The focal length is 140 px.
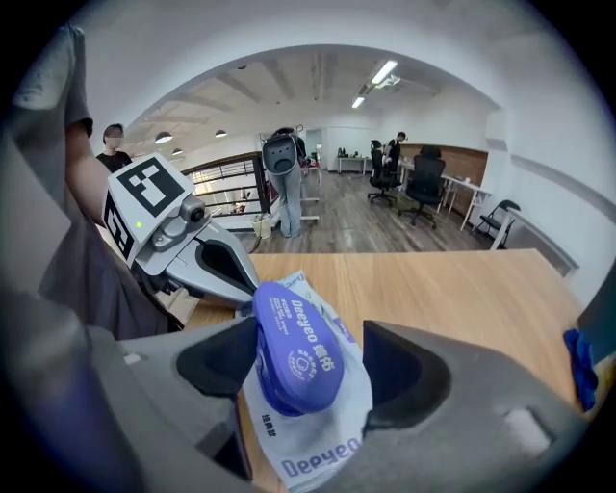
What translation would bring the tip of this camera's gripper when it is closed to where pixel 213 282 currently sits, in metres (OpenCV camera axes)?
(-0.094, -0.017, 0.025)

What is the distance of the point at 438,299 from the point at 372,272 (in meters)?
0.114

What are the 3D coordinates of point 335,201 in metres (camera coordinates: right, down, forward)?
(0.498, -0.929, 2.805)

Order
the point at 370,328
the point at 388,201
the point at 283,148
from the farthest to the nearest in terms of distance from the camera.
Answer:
the point at 388,201 > the point at 283,148 > the point at 370,328

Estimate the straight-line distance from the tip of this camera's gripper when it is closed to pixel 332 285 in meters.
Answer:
0.110

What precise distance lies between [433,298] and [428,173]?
2.609 m

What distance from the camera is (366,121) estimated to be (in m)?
4.189

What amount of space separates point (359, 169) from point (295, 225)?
535.7cm

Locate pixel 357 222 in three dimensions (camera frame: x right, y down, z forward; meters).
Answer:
(0.682, -0.365, 2.031)

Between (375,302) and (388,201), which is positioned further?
(388,201)

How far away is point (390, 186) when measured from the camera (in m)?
2.456

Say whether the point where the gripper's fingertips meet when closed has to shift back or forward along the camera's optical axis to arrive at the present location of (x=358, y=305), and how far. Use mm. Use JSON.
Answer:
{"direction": "forward", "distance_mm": 73}

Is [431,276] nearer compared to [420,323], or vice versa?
[420,323]

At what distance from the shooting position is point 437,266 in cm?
22.2

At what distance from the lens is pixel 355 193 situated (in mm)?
3294

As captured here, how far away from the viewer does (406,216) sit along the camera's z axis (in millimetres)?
2211

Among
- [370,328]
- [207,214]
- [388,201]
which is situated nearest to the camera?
[370,328]

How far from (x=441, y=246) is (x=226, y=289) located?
223.2cm

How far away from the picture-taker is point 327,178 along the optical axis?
481.7cm

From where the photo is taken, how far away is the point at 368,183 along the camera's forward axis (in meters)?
4.207

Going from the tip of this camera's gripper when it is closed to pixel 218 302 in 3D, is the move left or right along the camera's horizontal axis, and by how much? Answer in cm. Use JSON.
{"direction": "left", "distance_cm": 9.4}

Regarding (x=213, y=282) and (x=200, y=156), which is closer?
(x=213, y=282)

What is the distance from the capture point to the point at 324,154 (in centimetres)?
526.9

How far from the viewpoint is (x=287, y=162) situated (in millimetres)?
1278

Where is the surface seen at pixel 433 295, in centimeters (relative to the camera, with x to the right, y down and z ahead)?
(18.9, 7.2, 17.7)

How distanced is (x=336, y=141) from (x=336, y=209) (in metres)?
4.289

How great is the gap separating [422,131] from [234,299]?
5.224 meters
